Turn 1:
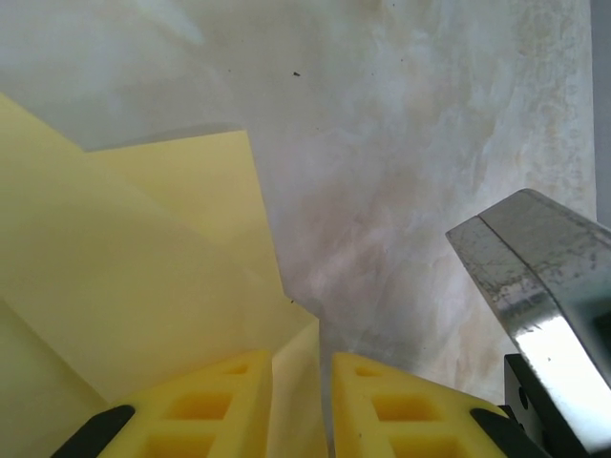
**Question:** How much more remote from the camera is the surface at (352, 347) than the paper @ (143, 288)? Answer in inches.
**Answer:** Around 2.3in

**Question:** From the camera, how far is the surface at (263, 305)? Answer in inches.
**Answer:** Around 4.1in

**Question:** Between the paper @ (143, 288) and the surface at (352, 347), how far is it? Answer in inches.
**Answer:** Around 3.4in

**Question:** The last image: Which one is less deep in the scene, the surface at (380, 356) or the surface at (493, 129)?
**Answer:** The surface at (380, 356)

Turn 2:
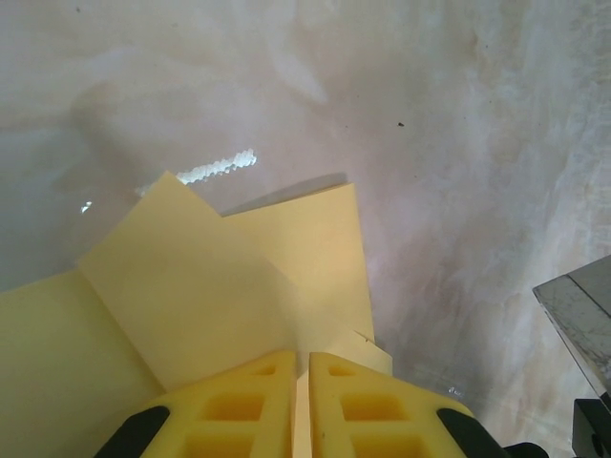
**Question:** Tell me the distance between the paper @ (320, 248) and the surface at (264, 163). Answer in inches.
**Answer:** Around 1.1in

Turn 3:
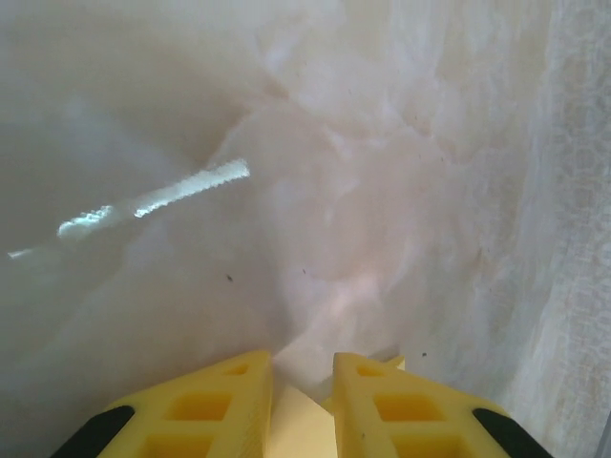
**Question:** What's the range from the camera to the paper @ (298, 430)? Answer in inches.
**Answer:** Around 4.2in

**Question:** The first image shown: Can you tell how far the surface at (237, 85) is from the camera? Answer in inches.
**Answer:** Around 4.0in

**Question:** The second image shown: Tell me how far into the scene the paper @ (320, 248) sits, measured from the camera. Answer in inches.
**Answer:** Around 3.9in

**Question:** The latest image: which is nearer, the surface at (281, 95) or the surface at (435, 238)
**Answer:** The surface at (281, 95)

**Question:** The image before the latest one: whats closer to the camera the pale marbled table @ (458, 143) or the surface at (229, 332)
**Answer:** The surface at (229, 332)

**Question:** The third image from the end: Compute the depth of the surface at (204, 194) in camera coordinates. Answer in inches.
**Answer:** Around 3.8in

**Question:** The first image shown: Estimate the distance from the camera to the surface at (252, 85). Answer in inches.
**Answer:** Around 4.1in

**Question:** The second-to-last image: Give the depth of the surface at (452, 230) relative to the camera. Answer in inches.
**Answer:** Around 5.6in

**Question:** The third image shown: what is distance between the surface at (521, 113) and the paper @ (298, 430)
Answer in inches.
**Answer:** Around 7.2in

